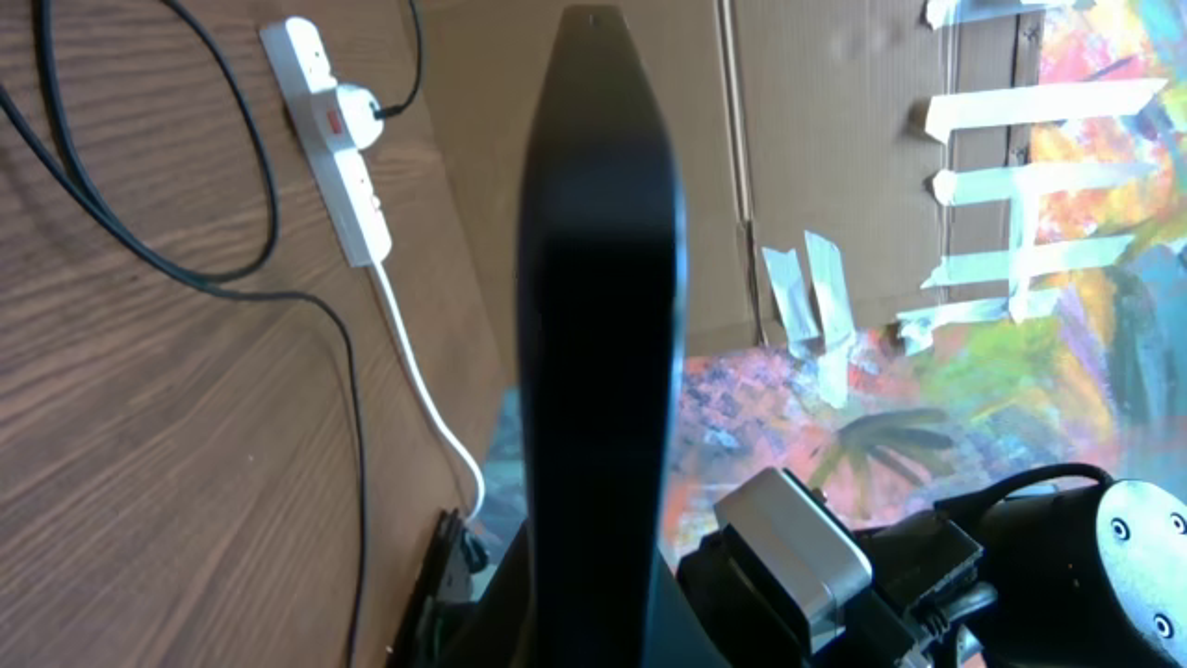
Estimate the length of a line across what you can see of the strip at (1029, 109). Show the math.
True size ≈ 31.9 cm
Edge pixels: (927, 120), (1150, 97)
Size in the image = √((1150 - 927)² + (120 - 97)²) = 224 px
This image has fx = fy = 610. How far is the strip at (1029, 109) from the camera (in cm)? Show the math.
Depth = focal length · true size / size in the image = 610 · 31.9 / 224 = 86.9 cm
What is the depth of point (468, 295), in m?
0.906
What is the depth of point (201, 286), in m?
0.355
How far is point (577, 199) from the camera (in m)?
0.048
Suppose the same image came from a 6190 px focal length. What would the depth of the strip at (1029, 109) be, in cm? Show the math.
Depth = focal length · true size / size in the image = 6190 · 31.9 / 224 = 881.5 cm
